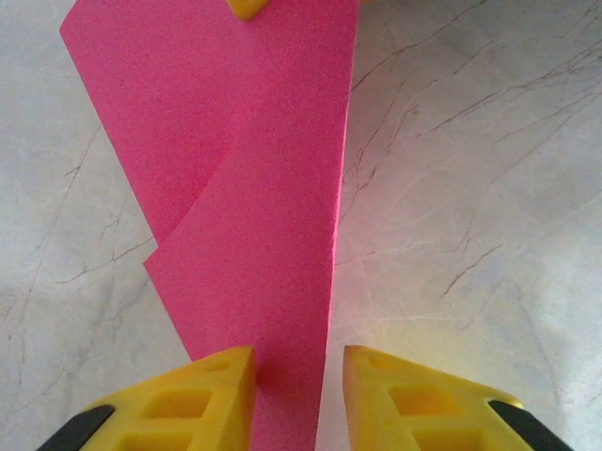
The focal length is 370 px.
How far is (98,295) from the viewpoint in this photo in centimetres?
13.5

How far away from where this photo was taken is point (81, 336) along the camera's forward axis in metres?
0.137

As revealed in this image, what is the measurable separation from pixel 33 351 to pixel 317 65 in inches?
5.98

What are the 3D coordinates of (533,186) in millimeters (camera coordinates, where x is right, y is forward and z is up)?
(58, 89, 10)

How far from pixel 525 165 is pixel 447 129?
2.1 centimetres

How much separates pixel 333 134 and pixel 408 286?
4.6 centimetres

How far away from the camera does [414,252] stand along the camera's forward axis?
97 mm

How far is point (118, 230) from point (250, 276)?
59 mm

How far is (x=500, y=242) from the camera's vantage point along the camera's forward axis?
0.297ft

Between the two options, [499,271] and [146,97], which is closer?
[499,271]

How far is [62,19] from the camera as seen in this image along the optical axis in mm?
149

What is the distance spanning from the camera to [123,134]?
0.437 ft

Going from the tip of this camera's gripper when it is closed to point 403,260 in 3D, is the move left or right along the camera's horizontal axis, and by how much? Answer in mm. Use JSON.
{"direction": "right", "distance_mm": 28}

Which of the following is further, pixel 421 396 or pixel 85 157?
pixel 85 157

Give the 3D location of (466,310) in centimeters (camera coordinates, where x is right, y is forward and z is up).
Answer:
(4.3, 9.2, -2.1)

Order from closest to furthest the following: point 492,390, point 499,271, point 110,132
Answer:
point 492,390 → point 499,271 → point 110,132

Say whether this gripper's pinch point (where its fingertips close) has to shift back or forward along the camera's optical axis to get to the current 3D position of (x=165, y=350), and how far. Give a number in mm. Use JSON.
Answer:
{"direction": "forward", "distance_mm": 31}

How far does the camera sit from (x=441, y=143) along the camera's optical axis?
0.096m

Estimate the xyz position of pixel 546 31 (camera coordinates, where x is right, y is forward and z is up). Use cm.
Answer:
(6.1, 8.9, 4.8)

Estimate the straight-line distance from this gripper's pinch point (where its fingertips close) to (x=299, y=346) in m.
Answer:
0.008

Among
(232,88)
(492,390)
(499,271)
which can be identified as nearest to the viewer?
(492,390)

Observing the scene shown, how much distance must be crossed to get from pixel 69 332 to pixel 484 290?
14.4cm

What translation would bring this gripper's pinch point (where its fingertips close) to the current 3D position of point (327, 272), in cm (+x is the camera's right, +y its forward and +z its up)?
(0.8, 0.9, 2.3)

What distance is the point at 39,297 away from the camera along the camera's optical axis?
14.6cm

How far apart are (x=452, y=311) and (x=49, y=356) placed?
147 mm

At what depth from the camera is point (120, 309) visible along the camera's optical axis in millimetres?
131

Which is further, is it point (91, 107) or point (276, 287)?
point (91, 107)
